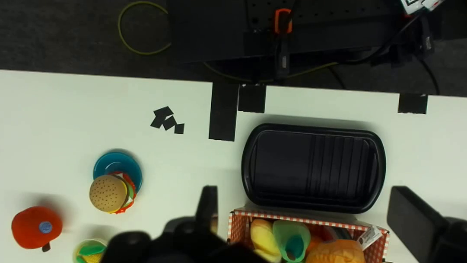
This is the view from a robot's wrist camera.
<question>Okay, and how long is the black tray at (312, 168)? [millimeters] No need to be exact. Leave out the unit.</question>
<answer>259</answer>
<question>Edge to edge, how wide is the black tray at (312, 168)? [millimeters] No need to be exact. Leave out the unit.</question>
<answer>157</answer>
